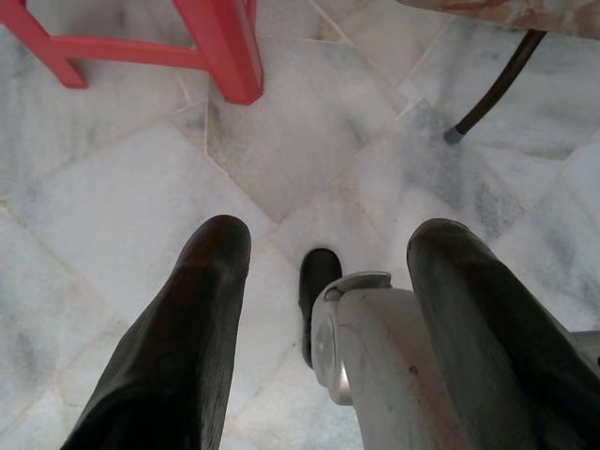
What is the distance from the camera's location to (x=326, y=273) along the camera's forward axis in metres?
0.606

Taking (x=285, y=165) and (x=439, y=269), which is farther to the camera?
(x=285, y=165)

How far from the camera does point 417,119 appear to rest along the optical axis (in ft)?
2.149

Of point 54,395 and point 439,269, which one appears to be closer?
point 439,269

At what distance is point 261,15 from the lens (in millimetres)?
651

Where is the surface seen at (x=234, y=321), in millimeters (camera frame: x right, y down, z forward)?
(-16, 24, 93)

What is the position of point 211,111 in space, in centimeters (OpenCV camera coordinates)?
(-15.0, -19.2, 64.1)

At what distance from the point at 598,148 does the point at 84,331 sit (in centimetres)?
93.6

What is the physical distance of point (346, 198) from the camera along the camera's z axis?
2.114 feet

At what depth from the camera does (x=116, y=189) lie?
2.074 feet

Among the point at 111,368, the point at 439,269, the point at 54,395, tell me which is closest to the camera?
the point at 111,368

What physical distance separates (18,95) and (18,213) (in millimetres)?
198

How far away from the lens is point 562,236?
65.8 centimetres

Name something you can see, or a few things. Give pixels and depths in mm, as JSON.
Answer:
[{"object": "pale tiled floor", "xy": [309, 140], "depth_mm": 646}]

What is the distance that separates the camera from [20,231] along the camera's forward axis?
626 millimetres

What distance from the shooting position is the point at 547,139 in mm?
661

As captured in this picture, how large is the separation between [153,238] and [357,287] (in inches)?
17.22

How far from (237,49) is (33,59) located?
39.4cm
